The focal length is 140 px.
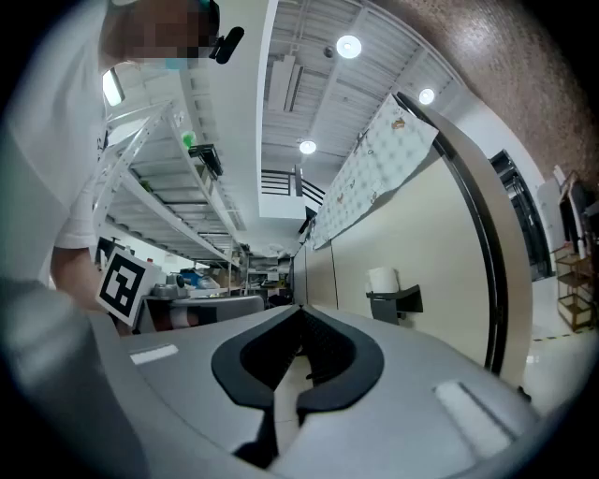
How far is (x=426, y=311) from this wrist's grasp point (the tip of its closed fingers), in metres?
0.50

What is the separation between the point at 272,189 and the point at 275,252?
5.467 feet

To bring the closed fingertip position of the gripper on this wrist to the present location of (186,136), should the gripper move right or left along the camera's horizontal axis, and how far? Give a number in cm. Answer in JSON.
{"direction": "left", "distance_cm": 76.8}

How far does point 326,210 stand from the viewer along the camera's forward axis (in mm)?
1190

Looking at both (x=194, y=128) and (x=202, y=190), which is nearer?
(x=202, y=190)

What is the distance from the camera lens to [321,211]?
1.30 m

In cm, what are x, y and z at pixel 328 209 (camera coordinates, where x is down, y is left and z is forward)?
(-22.5, -22.1, 115.3)

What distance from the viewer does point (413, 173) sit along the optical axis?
401 millimetres

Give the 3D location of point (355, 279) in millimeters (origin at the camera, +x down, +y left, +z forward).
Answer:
(244, -304, 758)

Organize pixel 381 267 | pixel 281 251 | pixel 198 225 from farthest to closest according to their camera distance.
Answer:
pixel 281 251 → pixel 198 225 → pixel 381 267

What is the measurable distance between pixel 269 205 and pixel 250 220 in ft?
1.97

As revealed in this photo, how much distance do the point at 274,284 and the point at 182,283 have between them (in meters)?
3.69

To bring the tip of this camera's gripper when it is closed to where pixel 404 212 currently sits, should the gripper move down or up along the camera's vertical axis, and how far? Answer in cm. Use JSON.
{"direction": "up", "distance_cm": 13.9}

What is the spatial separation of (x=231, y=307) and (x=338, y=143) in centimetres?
581.1

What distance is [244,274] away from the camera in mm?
3315

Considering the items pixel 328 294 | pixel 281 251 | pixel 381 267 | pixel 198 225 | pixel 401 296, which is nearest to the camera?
pixel 401 296

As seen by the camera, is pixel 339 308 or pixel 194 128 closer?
pixel 339 308

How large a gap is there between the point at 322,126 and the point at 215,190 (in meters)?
3.87

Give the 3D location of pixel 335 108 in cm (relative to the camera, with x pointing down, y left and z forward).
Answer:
(-384.5, -102.9, 337.7)

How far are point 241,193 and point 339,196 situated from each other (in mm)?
1954

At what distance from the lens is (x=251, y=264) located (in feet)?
11.92

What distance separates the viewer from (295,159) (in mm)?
4630

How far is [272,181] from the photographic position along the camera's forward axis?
3.68 metres

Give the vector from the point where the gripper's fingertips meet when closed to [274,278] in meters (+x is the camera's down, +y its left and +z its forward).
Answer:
(1.062, 0.699, 3.532)

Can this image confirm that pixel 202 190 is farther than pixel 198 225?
No

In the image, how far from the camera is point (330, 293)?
107.7cm

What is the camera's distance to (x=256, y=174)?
6.249 feet
